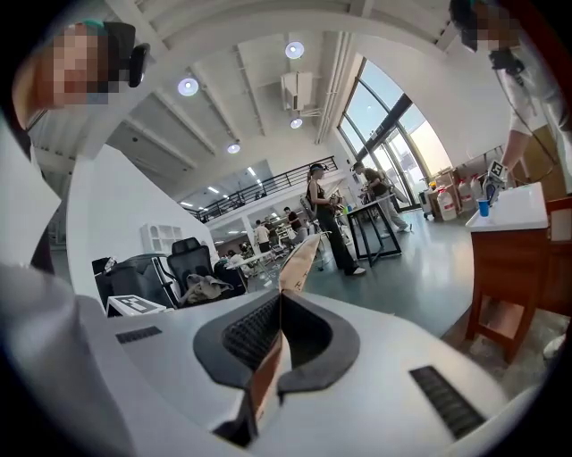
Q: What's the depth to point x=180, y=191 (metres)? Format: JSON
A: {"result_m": 6.487}
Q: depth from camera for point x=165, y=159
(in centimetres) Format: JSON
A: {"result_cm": 490.1}
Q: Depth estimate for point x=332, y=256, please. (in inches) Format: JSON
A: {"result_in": 104.1}
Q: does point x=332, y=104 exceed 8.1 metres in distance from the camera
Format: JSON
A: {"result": false}
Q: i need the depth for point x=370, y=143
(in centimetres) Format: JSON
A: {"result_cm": 381.1}
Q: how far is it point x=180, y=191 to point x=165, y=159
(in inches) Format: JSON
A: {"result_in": 80.4}
